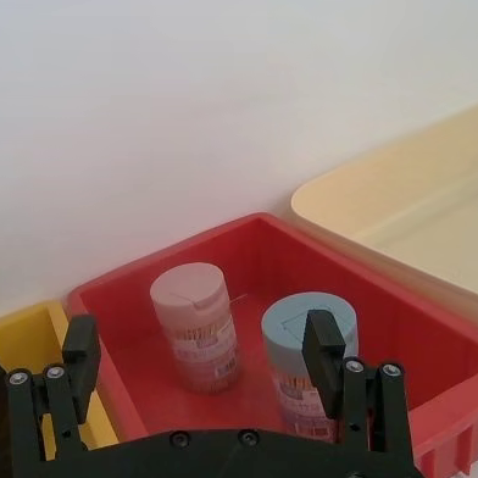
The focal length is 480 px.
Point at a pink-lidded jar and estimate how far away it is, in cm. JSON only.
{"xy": [190, 296], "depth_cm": 30.8}
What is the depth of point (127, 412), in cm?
25.5
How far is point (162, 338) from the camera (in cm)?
40.5
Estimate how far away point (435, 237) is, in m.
0.462
